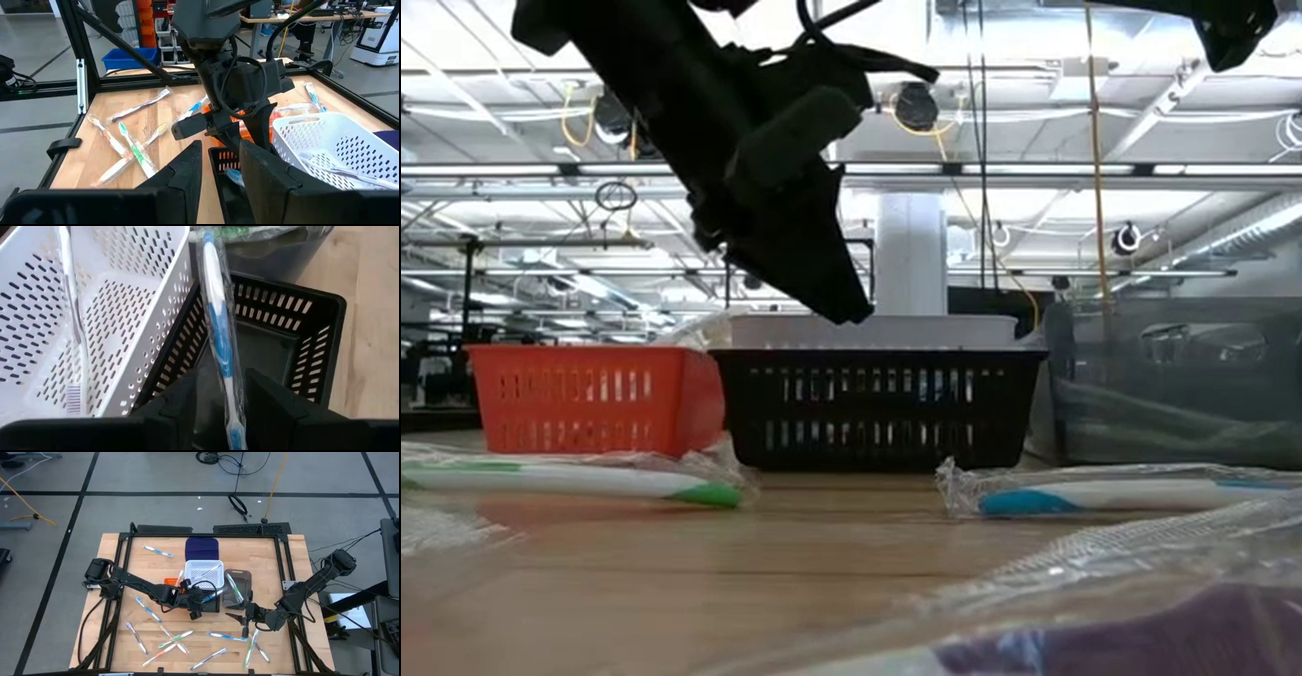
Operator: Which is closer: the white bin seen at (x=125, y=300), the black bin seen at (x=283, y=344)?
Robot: The black bin
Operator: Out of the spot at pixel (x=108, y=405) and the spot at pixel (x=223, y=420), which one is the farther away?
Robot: The spot at pixel (x=223, y=420)
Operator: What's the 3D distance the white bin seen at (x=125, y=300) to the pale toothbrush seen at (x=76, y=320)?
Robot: 0.064 m
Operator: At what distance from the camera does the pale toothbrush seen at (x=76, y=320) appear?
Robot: 0.176 m
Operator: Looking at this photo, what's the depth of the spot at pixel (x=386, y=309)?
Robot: 0.191 m
